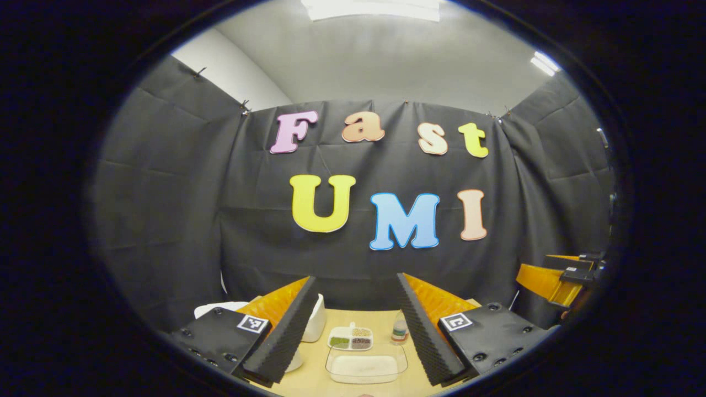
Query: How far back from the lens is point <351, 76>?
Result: 1635 millimetres
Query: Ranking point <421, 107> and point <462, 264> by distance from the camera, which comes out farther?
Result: point <421, 107>
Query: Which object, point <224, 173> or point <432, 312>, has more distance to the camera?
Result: point <224, 173>
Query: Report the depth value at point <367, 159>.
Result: 889 millimetres
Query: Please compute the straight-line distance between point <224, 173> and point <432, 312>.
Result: 1253 millimetres
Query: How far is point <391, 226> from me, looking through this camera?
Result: 839 millimetres
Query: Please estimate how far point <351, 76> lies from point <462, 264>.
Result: 2369 millimetres
